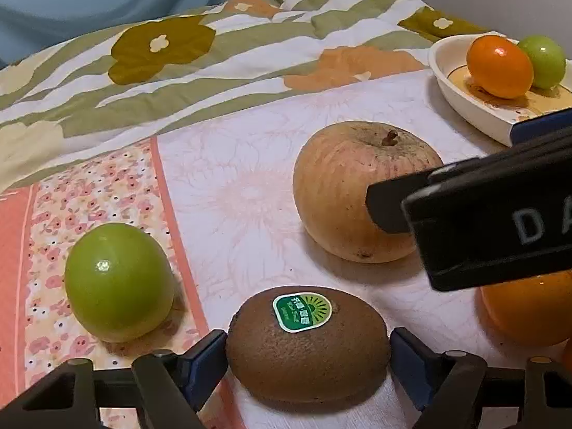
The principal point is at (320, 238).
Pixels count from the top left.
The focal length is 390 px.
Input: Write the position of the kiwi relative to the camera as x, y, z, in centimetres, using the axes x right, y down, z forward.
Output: (-0.1, 3.2, 12.7)
